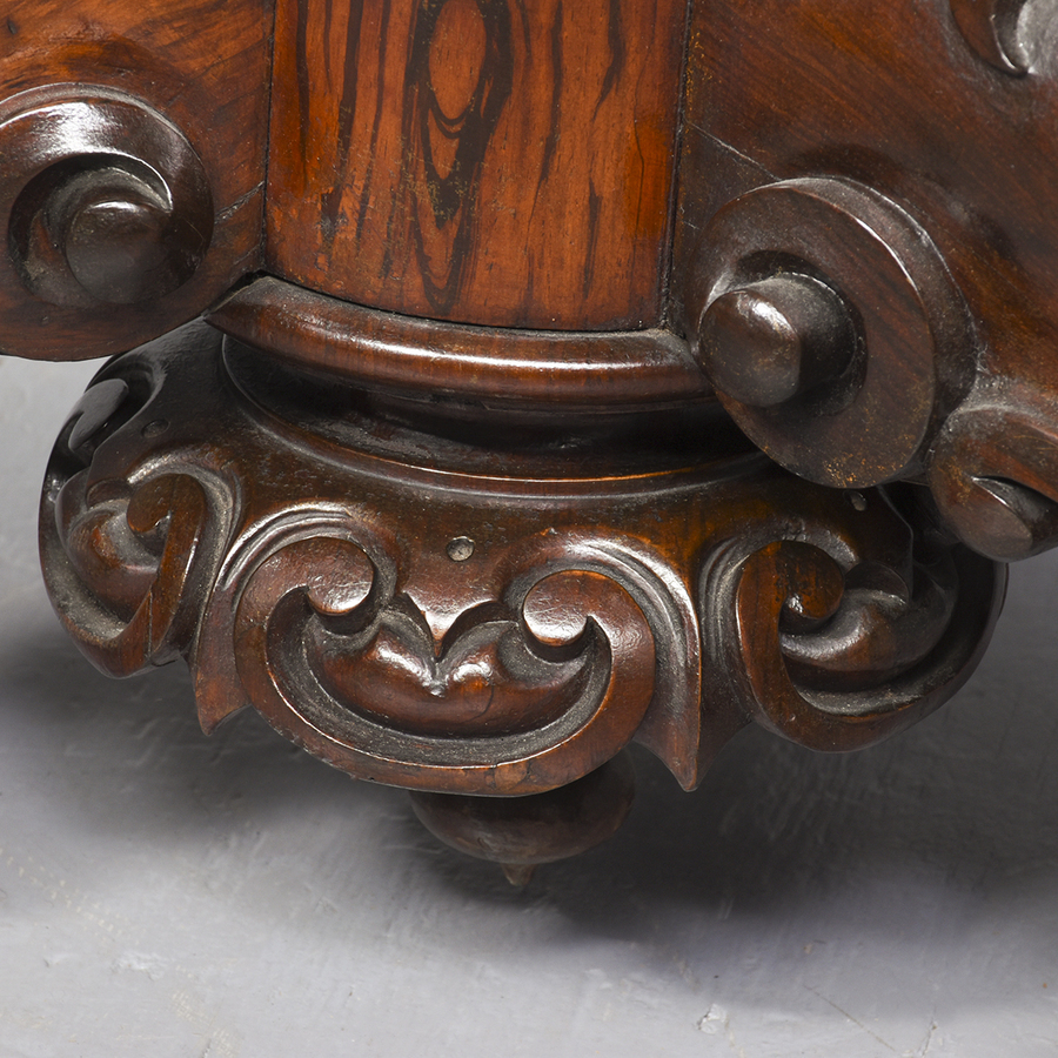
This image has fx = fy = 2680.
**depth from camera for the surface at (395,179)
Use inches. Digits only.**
25.2

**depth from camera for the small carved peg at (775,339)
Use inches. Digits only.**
23.5

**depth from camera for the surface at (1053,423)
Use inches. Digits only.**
22.9

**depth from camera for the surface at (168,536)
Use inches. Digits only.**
26.9

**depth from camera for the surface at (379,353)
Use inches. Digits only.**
25.7

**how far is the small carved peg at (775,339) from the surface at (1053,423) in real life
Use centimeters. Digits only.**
6.4

